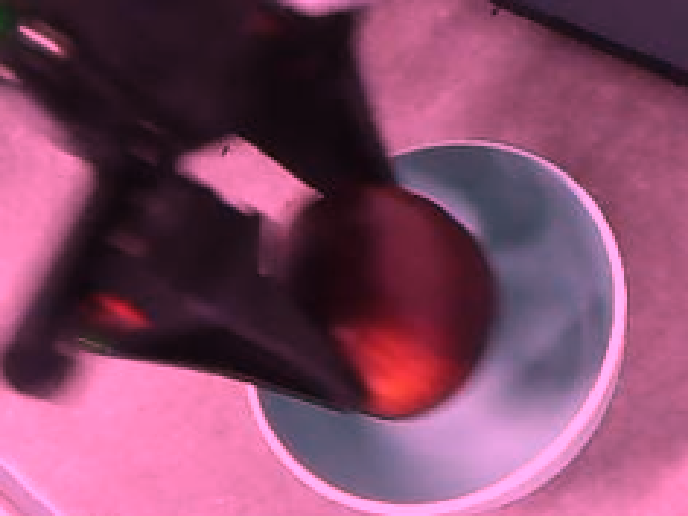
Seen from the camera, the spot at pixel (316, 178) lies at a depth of 29.7 cm.
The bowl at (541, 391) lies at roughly 34.5 cm from the camera.
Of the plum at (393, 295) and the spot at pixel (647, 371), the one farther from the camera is the spot at pixel (647, 371).
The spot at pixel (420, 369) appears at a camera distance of 27.0 cm.
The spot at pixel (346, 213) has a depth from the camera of 27.7 cm.
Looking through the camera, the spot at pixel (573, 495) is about 34.2 cm away.
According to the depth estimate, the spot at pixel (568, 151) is 39.5 cm from the camera.
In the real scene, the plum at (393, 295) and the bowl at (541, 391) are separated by 9.9 cm, point to point.
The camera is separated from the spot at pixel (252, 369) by 25.3 cm.
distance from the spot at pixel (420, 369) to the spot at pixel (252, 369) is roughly 4.3 cm
